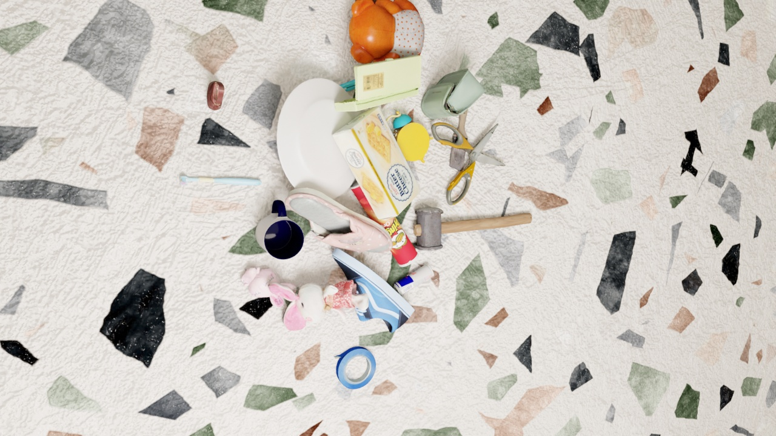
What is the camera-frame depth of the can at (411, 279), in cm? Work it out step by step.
Edges: (397, 291), (431, 269)
True span parallel to the image plane ≈ 9.4 cm
Span in the image = √((431 - 397)² + (291 - 269)²) = 40 px
Focal length ≈ 560 px
Depth = focal length × true span / span in the image = 560 × 9.4 / 40 = 131.6 cm
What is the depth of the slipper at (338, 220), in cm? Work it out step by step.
Edges: (288, 196), (389, 251)
True span parallel to the image plane ≈ 23.4 cm
Span in the image = √((389 - 288)² + (251 - 196)²) = 115 px
Depth = focal length × true span / span in the image = 560 × 23.4 / 115 = 113.9 cm
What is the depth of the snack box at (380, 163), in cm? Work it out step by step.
Edges: (354, 118), (403, 210)
True span parallel to the image plane ≈ 21.6 cm
Span in the image = √((403 - 354)² + (210 - 118)²) = 104 px
Depth = focal length × true span / span in the image = 560 × 21.6 / 104 = 116.3 cm
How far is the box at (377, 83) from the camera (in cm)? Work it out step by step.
Edges: (334, 104), (419, 87)
True span parallel to the image plane ≈ 17.5 cm
Span in the image = √((419 - 334)² + (104 - 87)²) = 87 px
Depth = focal length × true span / span in the image = 560 × 17.5 / 87 = 112.6 cm
